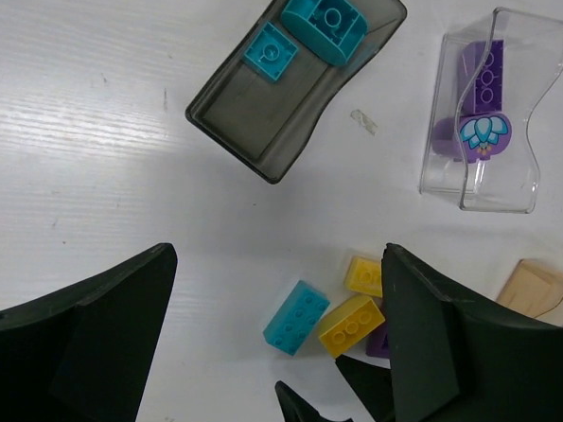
the tan tray near column 542, row 290 depth	43.9 cm
the spot at pixel column 451, row 399 depth from viewpoint	7.9 cm
the tan tray near column 542, row 290–the dark tray near column 263, row 114 distance	39.1 cm
camera-to-dark tray near column 263, row 114 distance	31.7 cm
the spot at pixel column 529, row 230 camera distance	41.6 cm
measured depth of the spot at pixel column 295, row 76	31.7 cm
nearer to lens (the spot at pixel column 285, row 136 / the spot at pixel column 530, row 269)	the spot at pixel column 285, row 136
